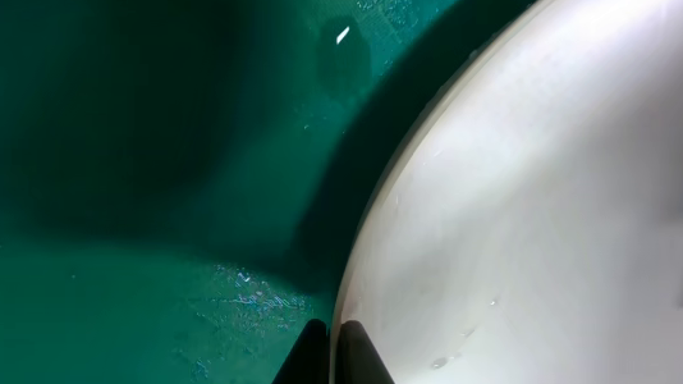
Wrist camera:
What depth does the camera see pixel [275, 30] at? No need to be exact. 80 millimeters
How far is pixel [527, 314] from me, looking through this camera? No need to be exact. 120 millimeters
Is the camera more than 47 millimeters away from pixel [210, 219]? Yes
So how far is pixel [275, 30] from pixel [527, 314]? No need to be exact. 102 millimeters
